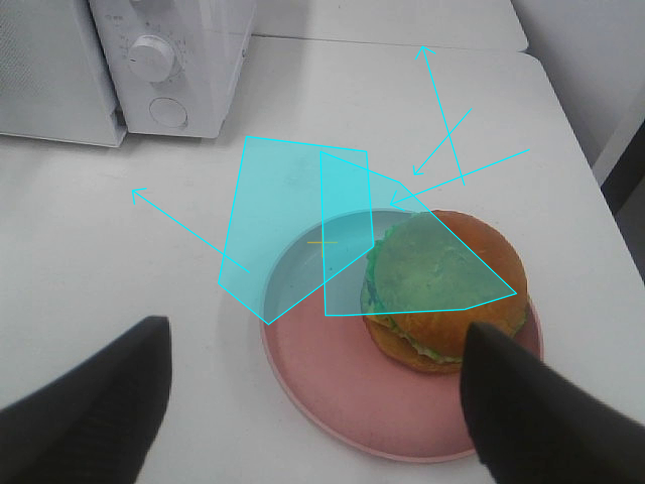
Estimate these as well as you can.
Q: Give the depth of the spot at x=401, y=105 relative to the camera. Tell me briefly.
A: Approximately 59.5 centimetres.
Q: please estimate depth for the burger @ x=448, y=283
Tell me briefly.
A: 31.2 centimetres.
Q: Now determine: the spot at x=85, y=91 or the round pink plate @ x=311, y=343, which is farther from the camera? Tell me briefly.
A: The spot at x=85, y=91 is further away.
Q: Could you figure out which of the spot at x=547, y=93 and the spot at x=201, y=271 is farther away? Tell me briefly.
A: It would be the spot at x=547, y=93.
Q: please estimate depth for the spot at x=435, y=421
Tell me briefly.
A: Estimated at 34.3 centimetres.
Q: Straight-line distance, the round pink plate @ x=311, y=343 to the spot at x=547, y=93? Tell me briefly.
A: Approximately 44.7 centimetres.
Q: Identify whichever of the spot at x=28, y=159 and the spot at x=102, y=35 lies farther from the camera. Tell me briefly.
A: The spot at x=28, y=159.
